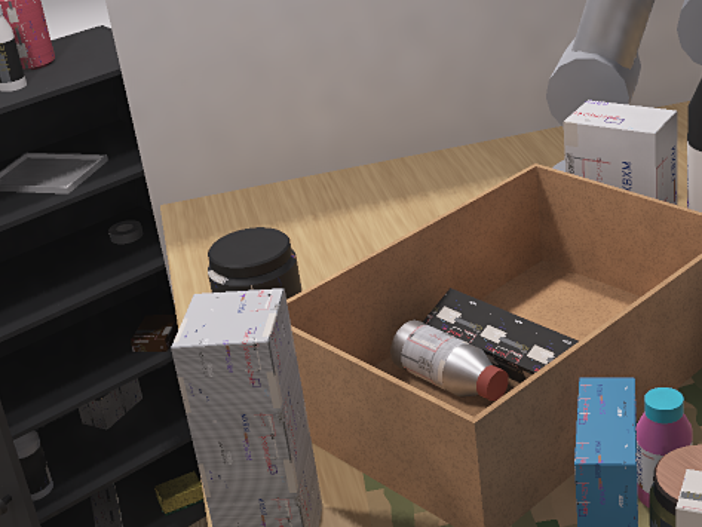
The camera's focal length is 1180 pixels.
Going straight from point column 46, row 315 to the box located at column 607, row 514 covers 1.48 m.
Between the box located at column 607, row 514 and point column 401, row 302, the lens is nearest to the box located at column 607, row 514.
For point column 46, row 315 versus point column 575, row 407, the deeper object is point column 46, row 315.
Behind point column 643, row 210, at a greater camera distance, sits point column 175, row 425, by 1.23 m.
The estimated depth of point column 98, row 45 from the camera is 2.14 m.
Point column 566, row 113 sits 1.34 m from the camera.
